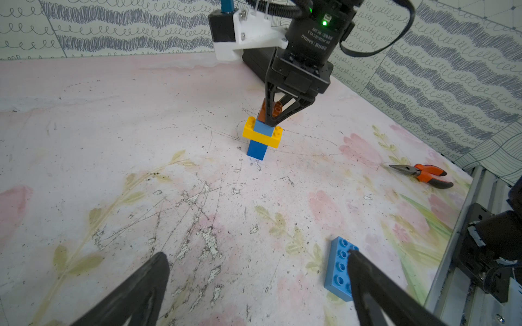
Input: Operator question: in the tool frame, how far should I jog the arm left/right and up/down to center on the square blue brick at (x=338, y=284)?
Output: Right by 3.8in, then down by 5.4in.
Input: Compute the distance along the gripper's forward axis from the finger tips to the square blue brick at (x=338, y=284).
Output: ~2.7in.
